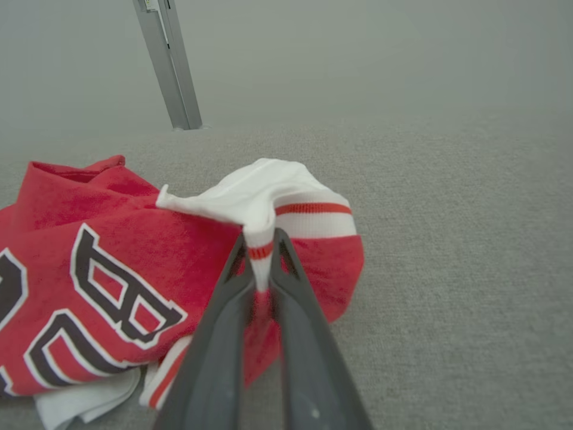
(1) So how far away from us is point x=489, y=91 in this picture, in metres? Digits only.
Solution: 0.628
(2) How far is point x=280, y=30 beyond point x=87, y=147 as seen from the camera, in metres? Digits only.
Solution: 0.220
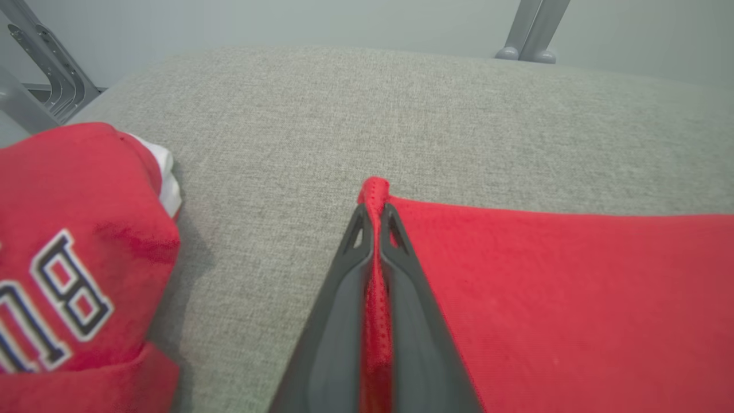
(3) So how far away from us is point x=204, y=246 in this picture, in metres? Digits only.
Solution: 0.117
